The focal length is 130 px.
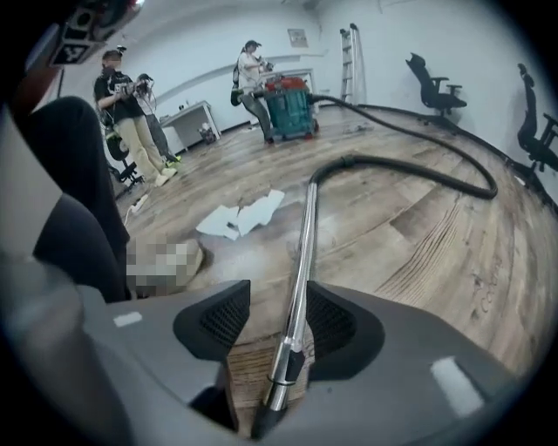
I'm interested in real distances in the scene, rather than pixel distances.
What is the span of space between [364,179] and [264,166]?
443mm

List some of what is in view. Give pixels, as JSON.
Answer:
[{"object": "hose", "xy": [418, 170]}, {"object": "floor", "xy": [453, 253]}]

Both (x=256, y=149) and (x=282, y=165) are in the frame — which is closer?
(x=282, y=165)

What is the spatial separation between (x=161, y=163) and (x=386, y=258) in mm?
1983

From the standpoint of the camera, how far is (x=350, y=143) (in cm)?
63.1

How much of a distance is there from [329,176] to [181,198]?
0.749 m

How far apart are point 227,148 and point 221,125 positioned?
6.861 feet

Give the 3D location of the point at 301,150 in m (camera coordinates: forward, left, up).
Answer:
(0.680, -0.125, 0.381)

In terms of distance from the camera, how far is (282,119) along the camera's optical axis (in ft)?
2.491

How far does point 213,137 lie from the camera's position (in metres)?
2.041

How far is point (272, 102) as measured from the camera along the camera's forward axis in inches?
26.81

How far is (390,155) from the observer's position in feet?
1.530

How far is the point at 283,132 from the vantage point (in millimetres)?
831

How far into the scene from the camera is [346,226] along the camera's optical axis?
28.8cm

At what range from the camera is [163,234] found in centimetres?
45.0

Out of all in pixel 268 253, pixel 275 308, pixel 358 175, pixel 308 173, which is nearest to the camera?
pixel 275 308

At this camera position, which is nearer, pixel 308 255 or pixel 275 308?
pixel 275 308

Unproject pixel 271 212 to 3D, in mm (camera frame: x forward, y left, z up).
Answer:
(381, 20, 18)
